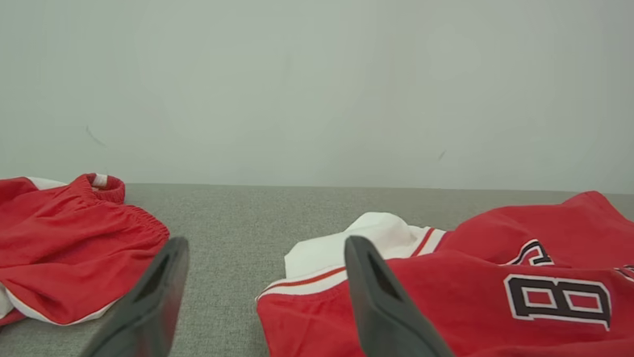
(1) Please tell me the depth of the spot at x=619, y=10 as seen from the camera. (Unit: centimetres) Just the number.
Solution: 62.5
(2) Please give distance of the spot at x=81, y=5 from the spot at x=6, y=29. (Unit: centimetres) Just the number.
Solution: 11.6
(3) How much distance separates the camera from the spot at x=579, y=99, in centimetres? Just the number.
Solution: 66.2
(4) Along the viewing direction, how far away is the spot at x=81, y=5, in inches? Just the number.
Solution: 20.4
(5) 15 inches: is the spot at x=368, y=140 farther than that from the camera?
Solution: Yes.
